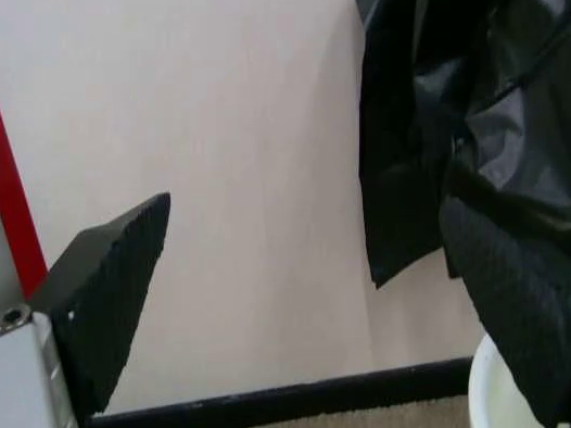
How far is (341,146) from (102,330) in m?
0.436

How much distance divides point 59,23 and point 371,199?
1.417ft

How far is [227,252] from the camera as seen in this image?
0.526 meters

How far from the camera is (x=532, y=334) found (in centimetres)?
8.2

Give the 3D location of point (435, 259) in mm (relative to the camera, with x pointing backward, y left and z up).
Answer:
(-537, -227, -51)

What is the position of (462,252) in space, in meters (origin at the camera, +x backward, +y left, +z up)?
(-0.108, -0.054, -0.009)

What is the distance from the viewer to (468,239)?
10.5 cm

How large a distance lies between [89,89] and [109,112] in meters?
0.032

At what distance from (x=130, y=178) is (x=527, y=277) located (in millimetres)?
496

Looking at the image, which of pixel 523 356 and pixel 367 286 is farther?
pixel 367 286

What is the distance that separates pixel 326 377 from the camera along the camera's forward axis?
0.587 m

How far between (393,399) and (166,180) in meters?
0.450

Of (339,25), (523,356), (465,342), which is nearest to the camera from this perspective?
(523,356)

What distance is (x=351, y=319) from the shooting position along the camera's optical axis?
561mm

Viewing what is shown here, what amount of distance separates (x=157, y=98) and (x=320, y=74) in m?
0.219

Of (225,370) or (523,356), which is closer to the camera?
(523,356)

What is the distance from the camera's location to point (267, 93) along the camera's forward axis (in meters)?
0.468

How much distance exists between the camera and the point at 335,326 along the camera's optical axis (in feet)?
1.847

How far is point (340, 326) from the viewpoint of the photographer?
0.563 metres

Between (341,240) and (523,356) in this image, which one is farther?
(341,240)

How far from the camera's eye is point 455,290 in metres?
0.551

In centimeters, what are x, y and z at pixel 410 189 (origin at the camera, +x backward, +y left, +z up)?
(-45.2, -16.0, 2.3)

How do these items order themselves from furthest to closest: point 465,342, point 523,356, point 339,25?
point 465,342 > point 339,25 > point 523,356
